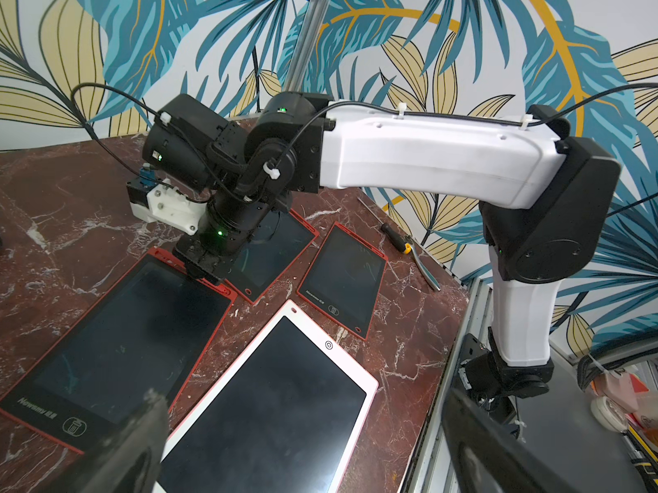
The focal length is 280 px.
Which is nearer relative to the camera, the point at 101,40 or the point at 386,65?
the point at 101,40

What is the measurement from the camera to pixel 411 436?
0.42 m

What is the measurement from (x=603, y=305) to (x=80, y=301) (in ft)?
3.19

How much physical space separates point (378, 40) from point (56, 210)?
726 mm

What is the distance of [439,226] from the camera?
2.564ft

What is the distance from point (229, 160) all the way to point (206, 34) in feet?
1.54

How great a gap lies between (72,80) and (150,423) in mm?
560

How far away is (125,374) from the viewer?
29.2 cm

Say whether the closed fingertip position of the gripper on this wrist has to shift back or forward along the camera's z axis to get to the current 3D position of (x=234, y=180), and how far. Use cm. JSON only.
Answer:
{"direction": "forward", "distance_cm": 16.2}

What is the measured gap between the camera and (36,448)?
231 mm

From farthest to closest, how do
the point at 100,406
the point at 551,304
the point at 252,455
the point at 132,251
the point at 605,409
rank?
1. the point at 605,409
2. the point at 132,251
3. the point at 551,304
4. the point at 252,455
5. the point at 100,406

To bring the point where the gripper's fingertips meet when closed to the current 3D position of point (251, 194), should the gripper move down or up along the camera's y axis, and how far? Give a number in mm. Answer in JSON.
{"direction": "up", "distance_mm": 96}

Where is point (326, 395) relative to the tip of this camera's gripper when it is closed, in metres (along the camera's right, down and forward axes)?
(0.004, 0.147, 0.299)

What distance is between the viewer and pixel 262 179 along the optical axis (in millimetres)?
235

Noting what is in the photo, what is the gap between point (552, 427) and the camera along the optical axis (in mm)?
565

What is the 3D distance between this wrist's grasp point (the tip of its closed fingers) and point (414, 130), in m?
0.20

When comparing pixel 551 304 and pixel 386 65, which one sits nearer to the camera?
pixel 551 304

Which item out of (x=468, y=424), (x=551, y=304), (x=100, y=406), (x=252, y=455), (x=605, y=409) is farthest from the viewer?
(x=605, y=409)

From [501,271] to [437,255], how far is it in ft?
1.73

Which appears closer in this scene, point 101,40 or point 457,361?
point 101,40

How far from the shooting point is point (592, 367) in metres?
0.70

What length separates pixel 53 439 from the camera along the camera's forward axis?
9.36 inches

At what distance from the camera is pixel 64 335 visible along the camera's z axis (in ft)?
0.93

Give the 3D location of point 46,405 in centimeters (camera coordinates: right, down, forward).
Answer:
(-27.9, 14.7, 24.7)

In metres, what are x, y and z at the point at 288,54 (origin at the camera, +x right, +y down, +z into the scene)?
(-0.115, -0.499, 0.758)

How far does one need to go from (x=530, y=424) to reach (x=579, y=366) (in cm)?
28.5

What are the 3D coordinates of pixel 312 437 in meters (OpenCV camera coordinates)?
(-0.023, 0.228, 0.352)
